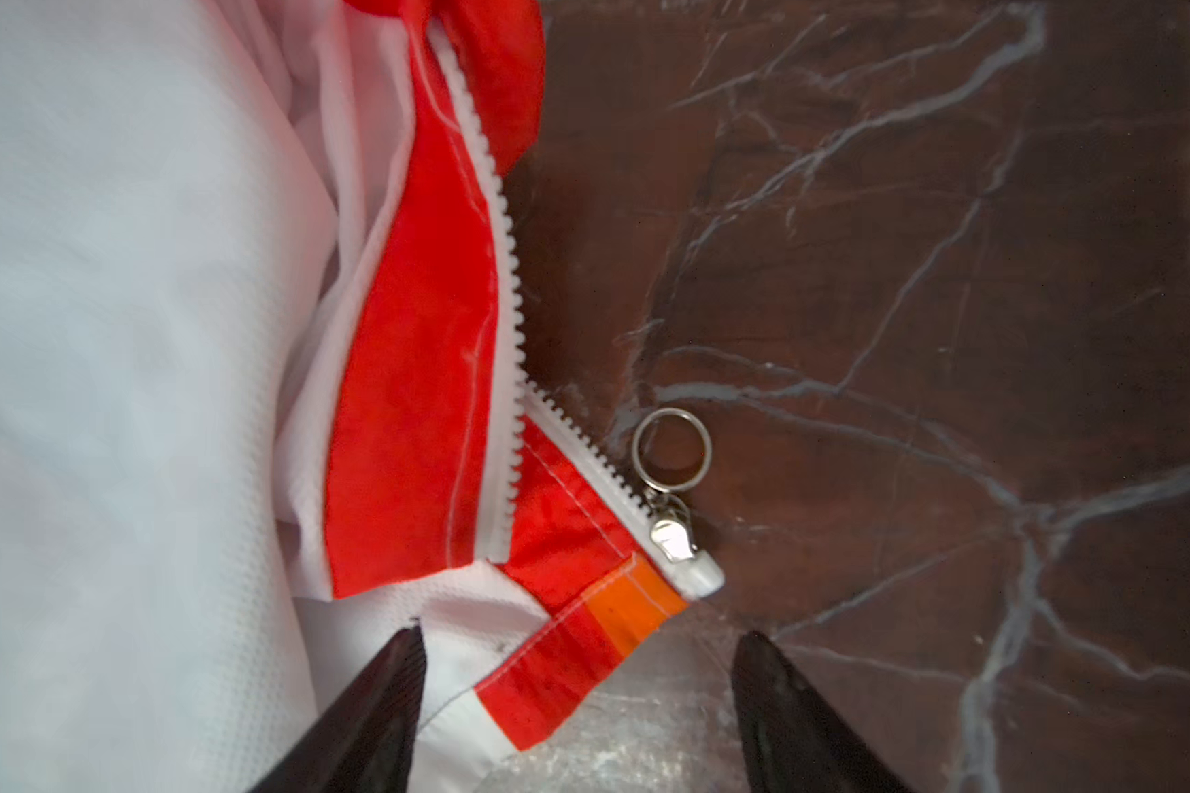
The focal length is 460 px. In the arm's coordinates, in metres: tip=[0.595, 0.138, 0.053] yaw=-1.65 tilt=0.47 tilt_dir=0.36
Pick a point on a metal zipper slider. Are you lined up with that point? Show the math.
Metal zipper slider: pixel (673, 531)
Going straight down, the gripper lands at: (586, 600)
Gap right in the picture: about 0.021 m
Gap up in the picture: about 0.018 m
Picture right, in the arm's axes = (cos(yaw), sin(yaw)) = (cos(-1.65), sin(-1.65)) = (-0.079, -0.997)
Picture up, in the arm's axes = (-sin(yaw), cos(yaw)) = (0.997, -0.079)
Move = gap right * picture right + gap up * picture up = 0.021 * (-0.079, -0.997) + 0.018 * (0.997, -0.079) = (0.016, -0.022) m
New position = tip + move = (0.595, 0.138) + (0.016, -0.022) = (0.611, 0.116) m
Distance to move = sqrt(0.016^2 + (-0.022)^2) = 0.027 m
Lined up (within 0.02 m)? 0.027 >= 0.02, so no
